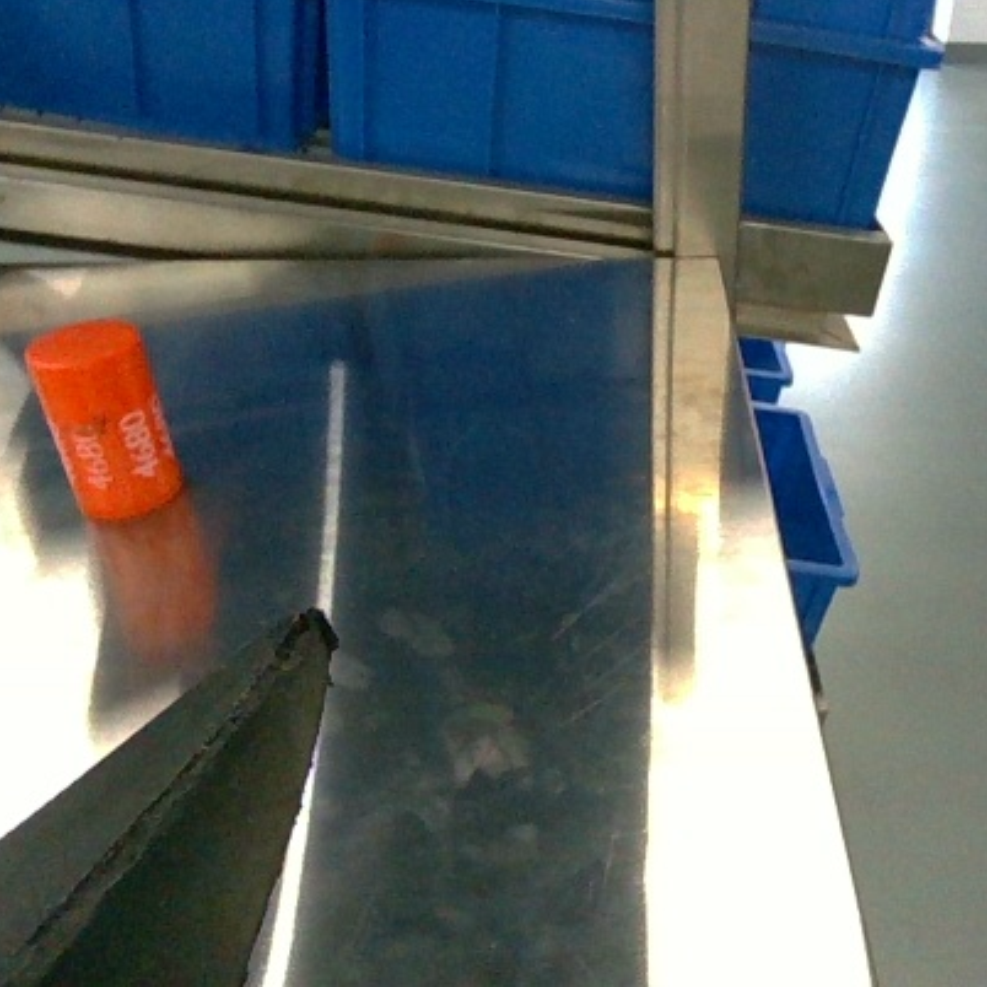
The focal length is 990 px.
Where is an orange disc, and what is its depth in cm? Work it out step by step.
Pixel: (92, 379)
Edges: (75, 325), (138, 514)
Size in pixels = sqrt((138 - 75)**2 + (514 - 325)**2) = 199 px
Physical size ~ 9.1 cm
Depth = focal length * physical size / size in pixels = 990 * 9.1 / 199 = 45.3 cm
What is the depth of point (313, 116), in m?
0.859
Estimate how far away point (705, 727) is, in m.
0.356
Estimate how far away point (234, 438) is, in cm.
53.1
